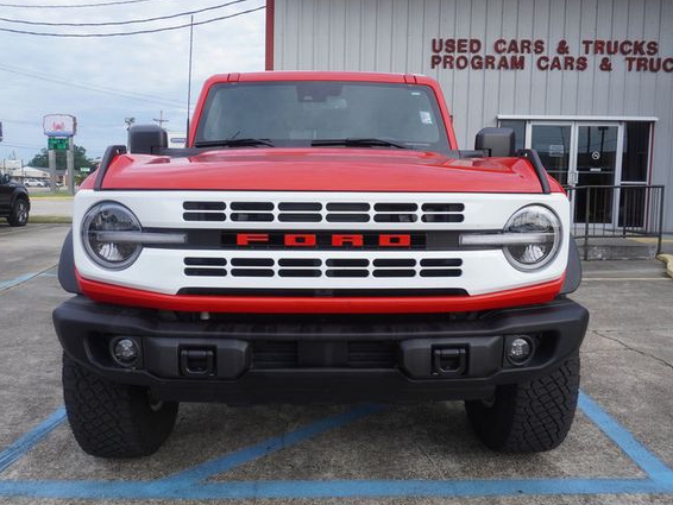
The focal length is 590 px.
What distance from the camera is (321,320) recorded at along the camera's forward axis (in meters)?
2.18

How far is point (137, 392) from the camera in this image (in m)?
2.50

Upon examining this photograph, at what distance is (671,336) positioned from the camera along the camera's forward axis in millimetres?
4902

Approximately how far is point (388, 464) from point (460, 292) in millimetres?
1013

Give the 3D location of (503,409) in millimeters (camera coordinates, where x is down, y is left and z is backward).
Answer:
(684, -728, -2610)

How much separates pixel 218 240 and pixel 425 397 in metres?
0.96

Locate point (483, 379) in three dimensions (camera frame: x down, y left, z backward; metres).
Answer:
(0.46, -0.53, -2.16)

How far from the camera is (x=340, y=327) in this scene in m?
2.12

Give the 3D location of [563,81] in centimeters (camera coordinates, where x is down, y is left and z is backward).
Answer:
(-341, -451, -1182)

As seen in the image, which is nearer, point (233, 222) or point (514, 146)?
point (233, 222)

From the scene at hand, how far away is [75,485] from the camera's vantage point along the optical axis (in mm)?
2512

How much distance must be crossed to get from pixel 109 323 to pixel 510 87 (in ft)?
36.7

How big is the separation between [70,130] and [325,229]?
1835 inches

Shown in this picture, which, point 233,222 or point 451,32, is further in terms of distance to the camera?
point 451,32

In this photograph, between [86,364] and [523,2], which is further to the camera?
[523,2]

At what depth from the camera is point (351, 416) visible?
10.8 ft

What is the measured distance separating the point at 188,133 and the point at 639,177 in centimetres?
1117

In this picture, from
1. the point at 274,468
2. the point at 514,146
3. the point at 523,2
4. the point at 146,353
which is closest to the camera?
the point at 146,353

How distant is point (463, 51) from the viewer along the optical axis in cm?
1168

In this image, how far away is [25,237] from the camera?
1247 cm

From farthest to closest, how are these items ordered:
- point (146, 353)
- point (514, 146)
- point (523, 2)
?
point (523, 2) → point (514, 146) → point (146, 353)

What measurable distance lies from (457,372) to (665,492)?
3.76ft

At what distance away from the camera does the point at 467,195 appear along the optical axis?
7.16 feet
